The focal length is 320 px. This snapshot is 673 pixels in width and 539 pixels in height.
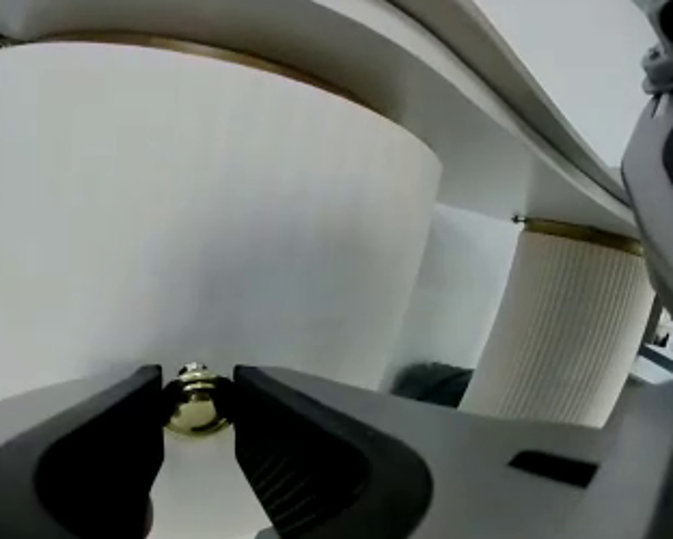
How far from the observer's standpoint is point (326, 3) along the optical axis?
0.305 ft

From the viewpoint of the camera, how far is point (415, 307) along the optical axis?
35.76 inches

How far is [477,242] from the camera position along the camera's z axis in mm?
940

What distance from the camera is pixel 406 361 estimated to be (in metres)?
0.943

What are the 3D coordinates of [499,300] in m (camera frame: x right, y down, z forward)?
(0.492, 0.101, 1.035)

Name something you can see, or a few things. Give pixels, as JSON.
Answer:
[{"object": "small brass knob", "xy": [193, 397]}]

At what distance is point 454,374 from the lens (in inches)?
34.84

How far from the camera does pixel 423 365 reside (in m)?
0.972

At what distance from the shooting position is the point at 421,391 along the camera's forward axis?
35.39 inches

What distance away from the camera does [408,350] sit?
936 mm
